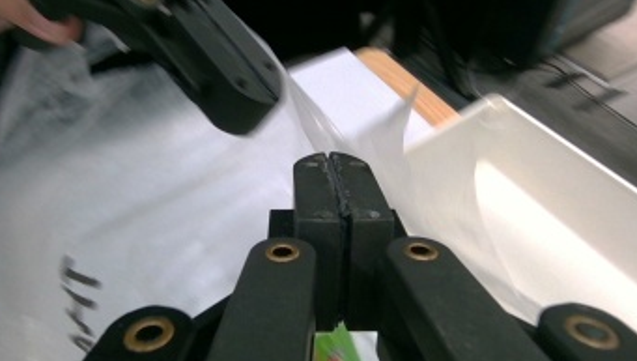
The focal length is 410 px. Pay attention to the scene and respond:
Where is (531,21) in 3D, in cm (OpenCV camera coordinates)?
(75.2, -56.2, 144.8)

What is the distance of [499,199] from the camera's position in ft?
1.48

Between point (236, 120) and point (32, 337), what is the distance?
39.6cm

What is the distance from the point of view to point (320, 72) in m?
0.60

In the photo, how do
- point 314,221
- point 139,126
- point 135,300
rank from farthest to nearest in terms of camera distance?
point 139,126 → point 135,300 → point 314,221

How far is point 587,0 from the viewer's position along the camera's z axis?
151.2 centimetres

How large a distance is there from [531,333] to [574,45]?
208.1cm

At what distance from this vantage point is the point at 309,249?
0.07 m

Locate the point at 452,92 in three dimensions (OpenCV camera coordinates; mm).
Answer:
(520, -341, 1589)

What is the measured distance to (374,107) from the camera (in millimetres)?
548

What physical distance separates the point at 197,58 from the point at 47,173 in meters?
0.50

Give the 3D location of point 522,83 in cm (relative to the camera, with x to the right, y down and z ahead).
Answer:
(80.6, -38.6, 162.9)

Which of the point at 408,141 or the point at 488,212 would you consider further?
the point at 408,141

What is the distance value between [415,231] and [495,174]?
123 mm

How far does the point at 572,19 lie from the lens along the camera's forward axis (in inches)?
60.75

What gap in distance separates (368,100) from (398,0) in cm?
114.3

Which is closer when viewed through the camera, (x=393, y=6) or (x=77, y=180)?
(x=77, y=180)

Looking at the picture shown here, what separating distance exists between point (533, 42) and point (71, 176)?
1565 millimetres

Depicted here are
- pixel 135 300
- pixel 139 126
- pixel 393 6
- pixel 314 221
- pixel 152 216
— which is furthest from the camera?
pixel 393 6

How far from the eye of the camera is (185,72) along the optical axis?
11.9 cm

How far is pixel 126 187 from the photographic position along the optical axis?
487 mm

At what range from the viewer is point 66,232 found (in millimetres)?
452

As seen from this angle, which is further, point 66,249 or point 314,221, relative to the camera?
point 66,249
